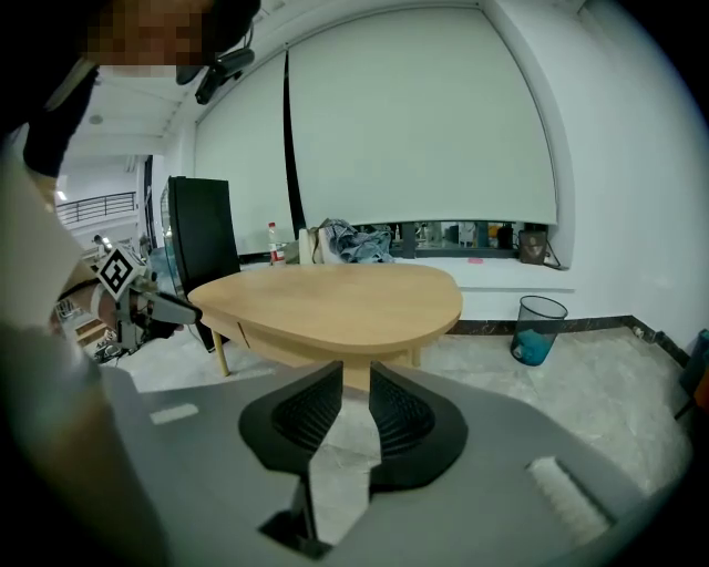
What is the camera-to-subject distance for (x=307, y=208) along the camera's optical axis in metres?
1.18

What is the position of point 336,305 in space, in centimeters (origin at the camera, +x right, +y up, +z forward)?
(-4.2, -4.8, 32.1)

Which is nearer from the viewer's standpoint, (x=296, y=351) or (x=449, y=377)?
(x=296, y=351)

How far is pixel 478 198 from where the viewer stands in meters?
0.73

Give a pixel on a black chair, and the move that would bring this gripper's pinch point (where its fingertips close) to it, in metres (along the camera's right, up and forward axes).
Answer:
(205, 238), offset (-0.879, 0.298, 0.648)

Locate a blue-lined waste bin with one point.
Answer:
(537, 328)

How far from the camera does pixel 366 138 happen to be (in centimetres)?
85.0

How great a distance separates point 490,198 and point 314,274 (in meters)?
0.97

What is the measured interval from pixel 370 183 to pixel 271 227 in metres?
0.64

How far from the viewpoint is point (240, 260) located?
1.58m

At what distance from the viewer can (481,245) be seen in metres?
1.06

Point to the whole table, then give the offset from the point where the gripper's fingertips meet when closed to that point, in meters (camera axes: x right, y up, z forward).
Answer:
(343, 306), offset (-0.019, 0.005, 0.205)

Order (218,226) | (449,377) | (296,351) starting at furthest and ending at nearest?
(218,226)
(449,377)
(296,351)

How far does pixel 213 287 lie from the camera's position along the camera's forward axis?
564mm

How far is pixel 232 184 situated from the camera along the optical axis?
1.29 meters

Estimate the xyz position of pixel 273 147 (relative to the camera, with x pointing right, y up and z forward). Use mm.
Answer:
(-678, 1066, 1039)

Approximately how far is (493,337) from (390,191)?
3.365 ft

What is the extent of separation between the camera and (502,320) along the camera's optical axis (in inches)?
27.87

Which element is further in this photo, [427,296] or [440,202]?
[440,202]

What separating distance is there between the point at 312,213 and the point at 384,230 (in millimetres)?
561
